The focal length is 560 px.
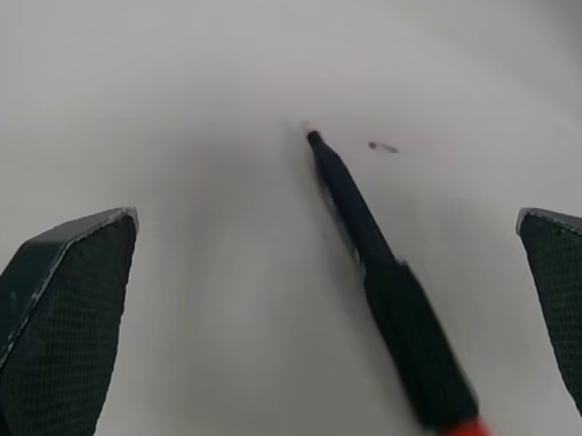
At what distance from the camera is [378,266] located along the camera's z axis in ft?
0.49

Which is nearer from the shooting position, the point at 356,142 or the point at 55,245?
the point at 55,245

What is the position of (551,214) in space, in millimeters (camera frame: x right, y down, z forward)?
(45, -1, 97)

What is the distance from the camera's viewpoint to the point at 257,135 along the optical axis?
0.18 metres

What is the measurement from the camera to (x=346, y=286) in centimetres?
15.2

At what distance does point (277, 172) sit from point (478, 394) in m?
0.08

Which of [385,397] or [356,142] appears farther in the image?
[356,142]

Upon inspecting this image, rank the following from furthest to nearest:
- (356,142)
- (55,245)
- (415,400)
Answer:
1. (356,142)
2. (415,400)
3. (55,245)

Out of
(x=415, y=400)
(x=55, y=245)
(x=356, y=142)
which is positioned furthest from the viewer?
(x=356, y=142)

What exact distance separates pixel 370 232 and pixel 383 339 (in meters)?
0.03

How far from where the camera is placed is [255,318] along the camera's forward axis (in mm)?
146

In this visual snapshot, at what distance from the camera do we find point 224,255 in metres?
0.16

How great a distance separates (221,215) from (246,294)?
0.088 feet

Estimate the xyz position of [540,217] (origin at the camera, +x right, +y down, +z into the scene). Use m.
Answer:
(0.043, 0.000, 0.097)

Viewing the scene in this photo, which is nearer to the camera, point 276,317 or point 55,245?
point 55,245

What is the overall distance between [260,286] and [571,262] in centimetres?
8.3

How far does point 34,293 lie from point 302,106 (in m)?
0.13

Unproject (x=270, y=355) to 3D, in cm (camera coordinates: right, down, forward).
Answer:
(-0.5, 3.4, 14.0)

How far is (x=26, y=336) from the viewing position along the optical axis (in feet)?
0.20

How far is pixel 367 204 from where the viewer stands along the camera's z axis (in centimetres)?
16.6

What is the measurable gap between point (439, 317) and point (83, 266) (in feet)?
0.32

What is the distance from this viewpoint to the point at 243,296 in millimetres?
149

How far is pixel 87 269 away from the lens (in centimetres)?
7.9
